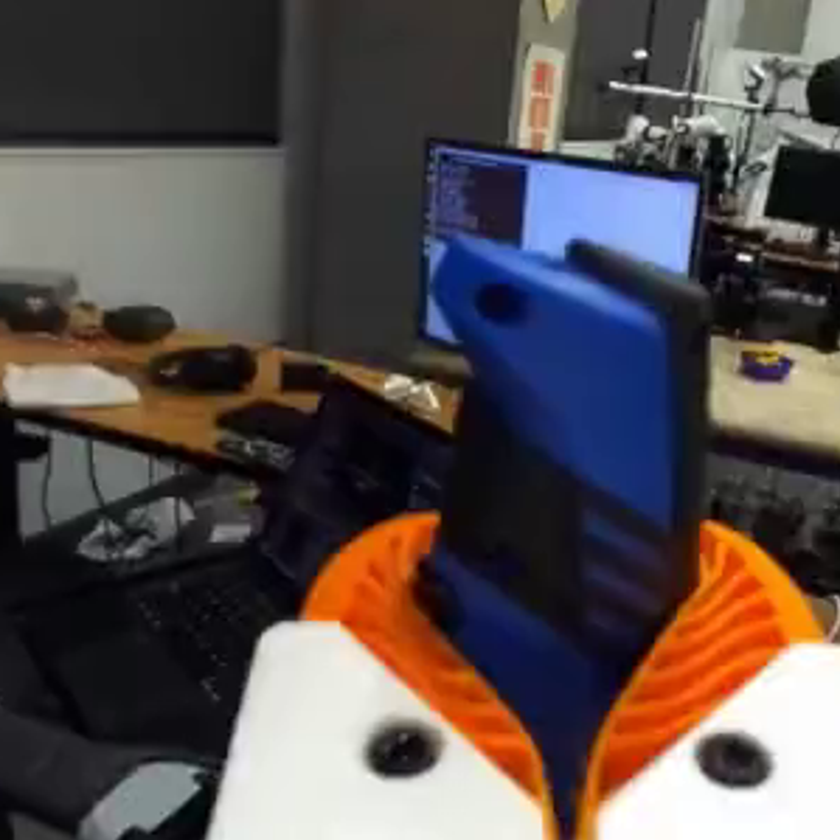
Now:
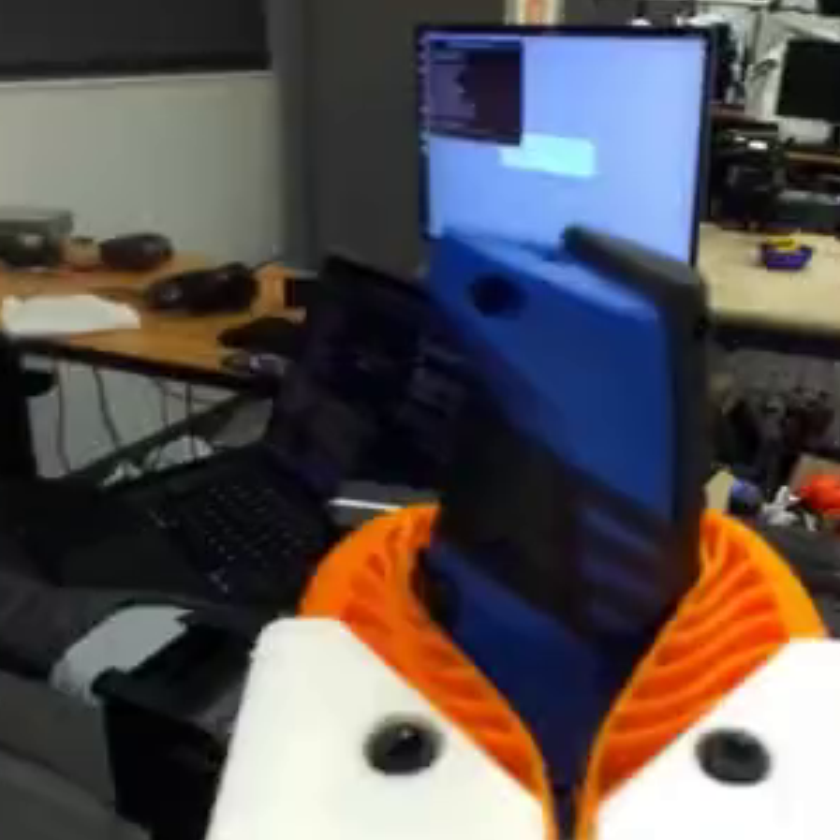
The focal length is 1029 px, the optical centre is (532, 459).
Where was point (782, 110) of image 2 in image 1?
[770, 212]
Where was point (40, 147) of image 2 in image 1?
[53, 212]
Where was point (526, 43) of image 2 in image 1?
[530, 167]
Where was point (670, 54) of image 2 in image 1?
[666, 192]
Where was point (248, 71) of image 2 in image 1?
[258, 147]
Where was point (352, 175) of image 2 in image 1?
[352, 252]
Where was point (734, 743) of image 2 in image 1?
on the gripper
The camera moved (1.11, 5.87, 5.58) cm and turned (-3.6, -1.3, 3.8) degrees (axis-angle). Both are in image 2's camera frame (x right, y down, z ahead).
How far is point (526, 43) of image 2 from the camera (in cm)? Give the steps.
In image 1: (530, 167)
Lens distortion: small
Corrected for the turn = (530, 167) rotated by (3.6, 1.3, -3.8) degrees = (532, 96)
Parallax in y = 96 - 43 = 53 px
Pixels from centre = 96 - 459 = -363 px
Depth = (focal length * move down - pixels from centre * move ahead) / parallax = (1029 * 5.87 - (-363) * 5.58) / 53 = (6040.23 - (-2025.54)) / 53 = 8065.77 / 53 = 152.2 cm
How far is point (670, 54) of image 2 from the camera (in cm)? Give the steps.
In image 1: (666, 192)
Lens distortion: small
Corrected for the turn = (666, 192) rotated by (3.6, 1.3, -3.8) degrees = (672, 112)
Parallax in y = 112 - 54 = 58 px
Pixels from centre = 112 - 459 = -347 px
Depth = (focal length * move down - pixels from centre * move ahead) / parallax = (1029 * 5.87 - (-347) * 5.58) / 58 = (6040.23 - (-1936.26)) / 58 = 7976.49 / 58 = 137.5 cm
